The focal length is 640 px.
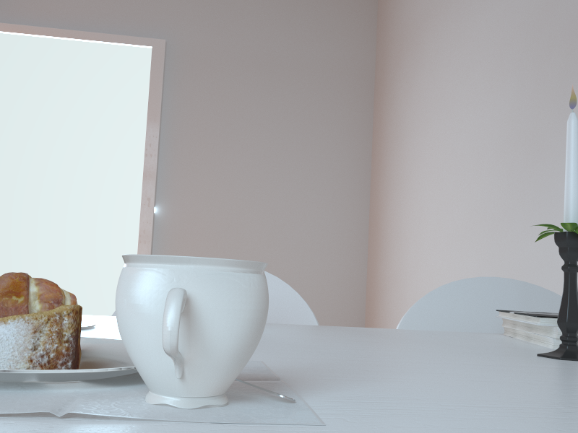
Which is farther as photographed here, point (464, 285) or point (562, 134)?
point (562, 134)

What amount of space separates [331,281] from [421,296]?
81cm

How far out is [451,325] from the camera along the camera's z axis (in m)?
1.18

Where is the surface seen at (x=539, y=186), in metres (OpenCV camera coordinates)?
(0.69, -0.08, 1.78)

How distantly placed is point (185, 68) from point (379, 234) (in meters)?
1.31

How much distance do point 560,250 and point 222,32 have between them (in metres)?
2.92

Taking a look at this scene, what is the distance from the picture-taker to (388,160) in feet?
10.3

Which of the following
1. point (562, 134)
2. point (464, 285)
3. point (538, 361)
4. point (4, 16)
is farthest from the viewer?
point (4, 16)

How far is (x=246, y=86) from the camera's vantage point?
11.0ft

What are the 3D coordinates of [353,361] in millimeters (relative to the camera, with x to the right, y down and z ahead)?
(55, 122, 540)

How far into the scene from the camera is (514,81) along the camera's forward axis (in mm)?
1960

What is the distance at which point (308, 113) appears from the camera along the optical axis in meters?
3.39

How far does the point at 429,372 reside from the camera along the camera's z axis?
1.62 feet

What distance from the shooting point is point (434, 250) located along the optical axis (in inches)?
97.7

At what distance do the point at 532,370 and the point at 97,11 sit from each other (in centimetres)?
319

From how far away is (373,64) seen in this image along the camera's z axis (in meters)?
3.48

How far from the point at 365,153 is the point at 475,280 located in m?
2.25

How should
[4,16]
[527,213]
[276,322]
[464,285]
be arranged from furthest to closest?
[4,16], [527,213], [464,285], [276,322]

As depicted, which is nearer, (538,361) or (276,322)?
(538,361)

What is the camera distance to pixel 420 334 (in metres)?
0.94

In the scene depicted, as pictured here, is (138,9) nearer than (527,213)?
No

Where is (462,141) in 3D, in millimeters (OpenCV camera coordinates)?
(616, -268, 2304)

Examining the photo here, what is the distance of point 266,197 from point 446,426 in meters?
3.03
